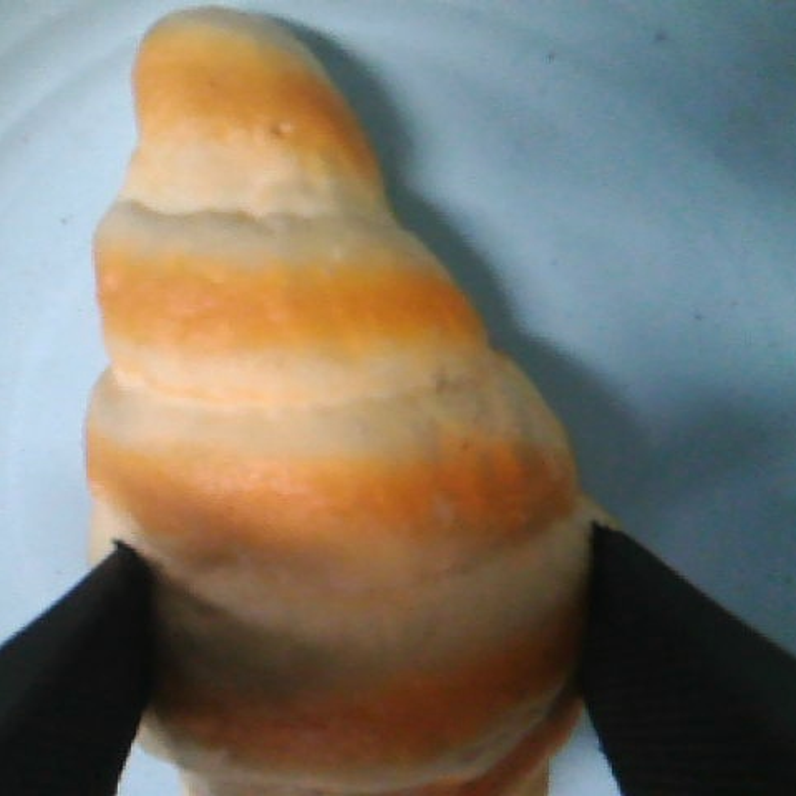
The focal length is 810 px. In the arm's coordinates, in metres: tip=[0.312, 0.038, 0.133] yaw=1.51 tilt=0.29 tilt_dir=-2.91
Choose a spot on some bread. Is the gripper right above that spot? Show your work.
Bread: at (339, 465)
Spot straight below the gripper: (381, 601)
Gap right in the picture ≈ -0.002 m
Gap up in the picture ≈ 0.023 m
Picture right, in the arm's axes = (cos(yaw), sin(yaw)) = (cos(1.51), sin(1.51)) = (0.061, 0.998)
Picture up, in the arm's axes = (-sin(yaw), cos(yaw)) = (-0.998, 0.061)
Move = gap right × picture right + gap up × picture up = -0.002 × (0.061, 0.998) + 0.023 × (-0.998, 0.061) = (-0.023, -0.001) m
Target = tip + move = (0.312, 0.038) + (-0.023, -0.001) = (0.289, 0.037) m
Distance to move = √((-0.023)² + (-0.001)²) = 0.023 m
Lined up (within 0.02 m)? 0.023 ≥ 0.02, so no
